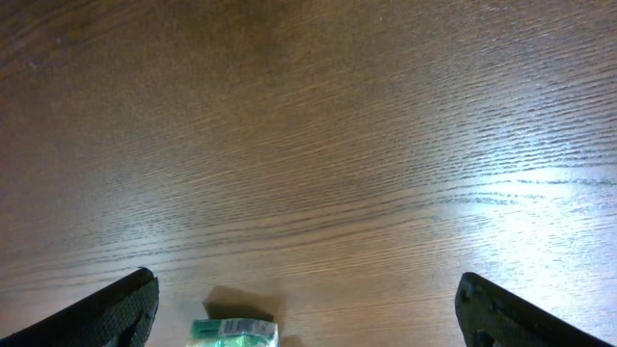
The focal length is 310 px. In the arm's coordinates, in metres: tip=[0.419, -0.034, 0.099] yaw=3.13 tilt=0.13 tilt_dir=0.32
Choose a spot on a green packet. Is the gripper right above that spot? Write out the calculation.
Green packet: pixel (243, 332)
Going straight down, the gripper lands at: (327, 152)
Gap right in the picture ≈ -0.062 m
Gap up in the picture ≈ -0.156 m
Picture right, in the arm's axes = (cos(yaw), sin(yaw)) = (cos(3.13), sin(3.13)) = (-1.000, 0.012)
Picture up, in the arm's axes = (-sin(yaw), cos(yaw)) = (-0.012, -1.000)
Move = gap right * picture right + gap up * picture up = -0.062 * (-1.000, 0.012) + (-0.156) * (-0.012, -1.000) = (0.064, 0.155) m
New position = tip + move = (0.419, -0.034) + (0.064, 0.155) = (0.483, 0.121) m
Length of the move = sqrt(0.064^2 + 0.155^2) = 0.168 m
Lined up (within 0.02 m)? 0.168 >= 0.02, so no
